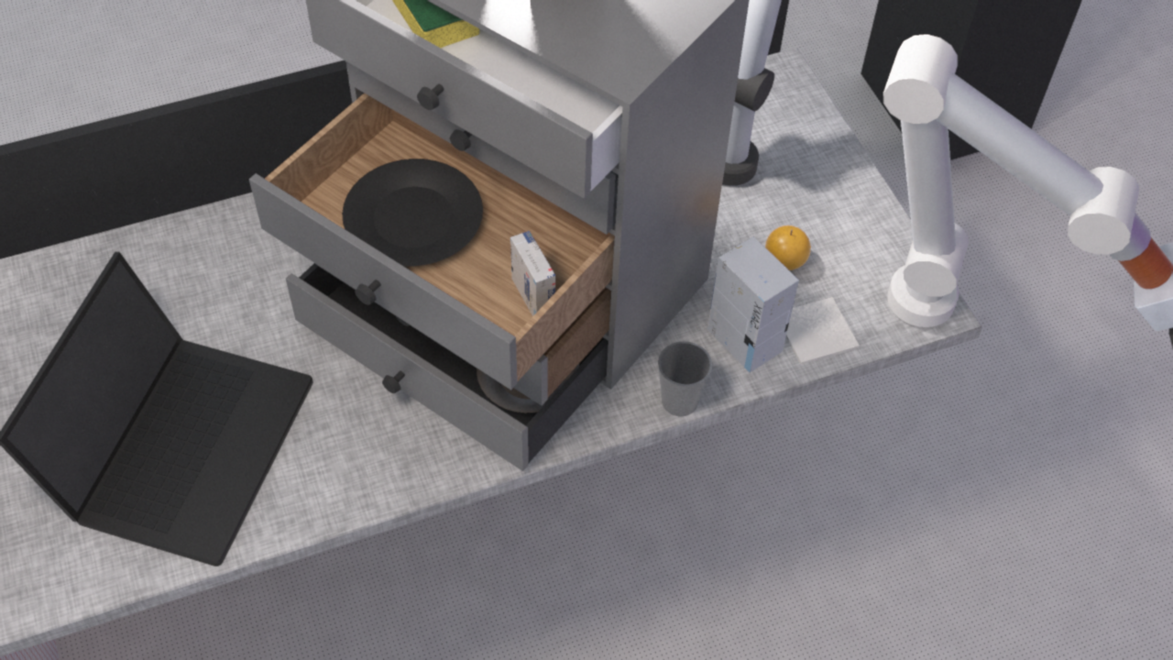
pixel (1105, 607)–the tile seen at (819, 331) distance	1.15 metres
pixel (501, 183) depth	1.93 metres
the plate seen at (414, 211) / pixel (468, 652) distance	1.15 metres
